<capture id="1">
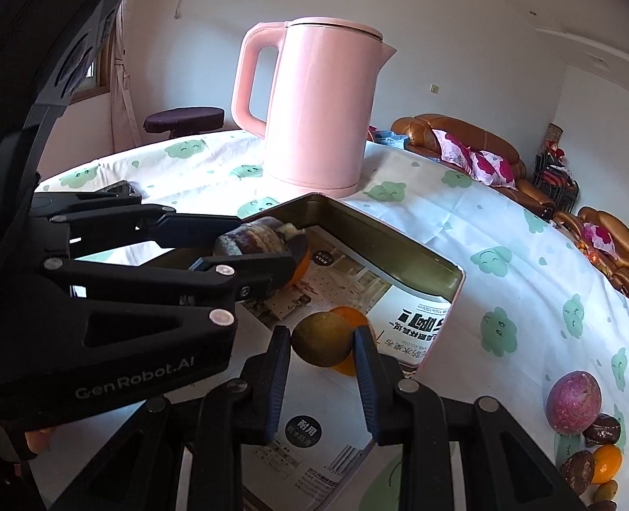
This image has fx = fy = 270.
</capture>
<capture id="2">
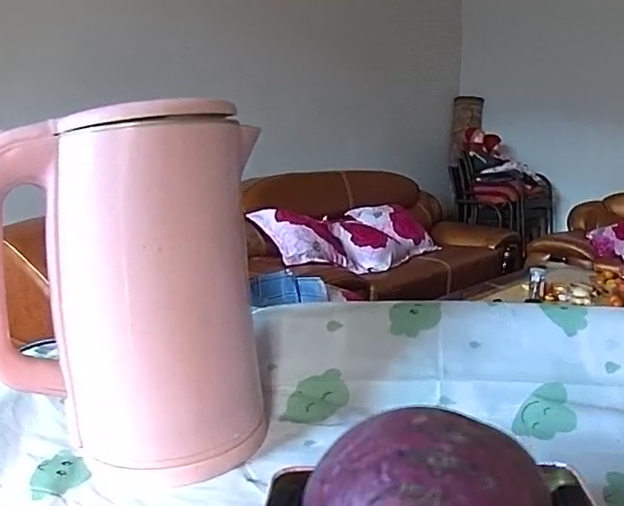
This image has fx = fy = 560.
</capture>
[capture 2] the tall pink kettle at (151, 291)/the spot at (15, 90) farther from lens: the spot at (15, 90)
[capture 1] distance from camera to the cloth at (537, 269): 26.5 cm
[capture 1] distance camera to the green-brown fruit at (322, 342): 11.0 cm
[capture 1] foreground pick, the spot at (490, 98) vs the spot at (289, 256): the spot at (289, 256)
